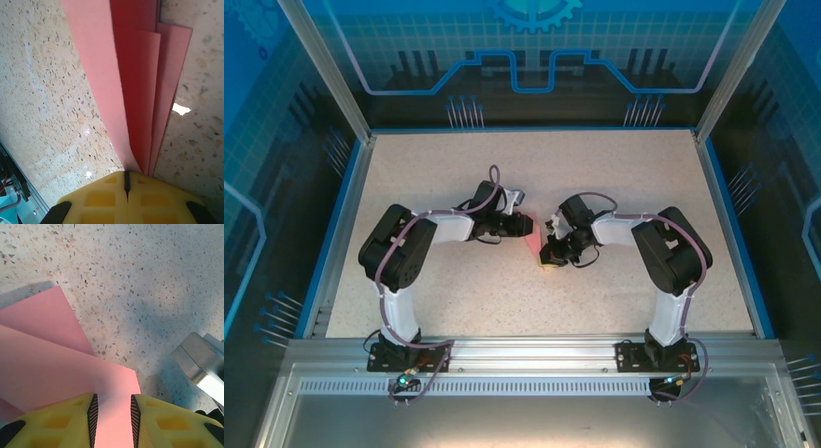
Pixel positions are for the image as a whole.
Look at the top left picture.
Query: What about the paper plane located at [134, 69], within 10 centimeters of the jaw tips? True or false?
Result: True.
